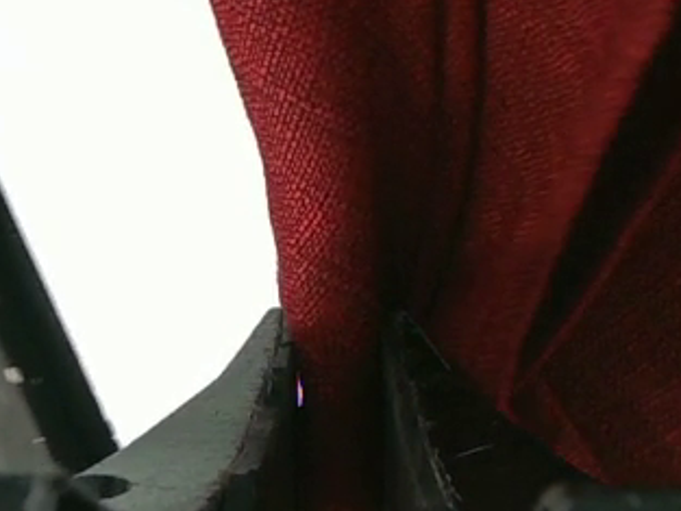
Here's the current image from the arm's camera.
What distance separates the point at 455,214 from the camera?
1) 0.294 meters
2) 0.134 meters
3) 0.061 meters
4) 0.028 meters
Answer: 2
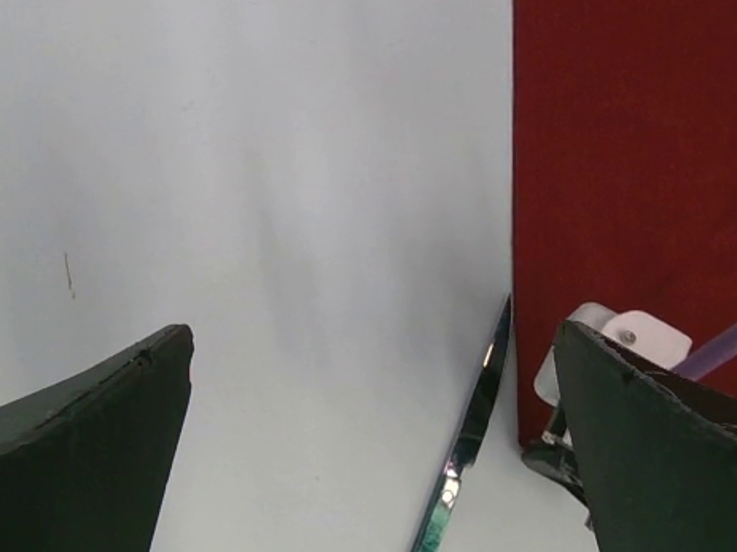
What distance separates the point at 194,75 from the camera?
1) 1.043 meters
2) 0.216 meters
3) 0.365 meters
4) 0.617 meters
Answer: 3
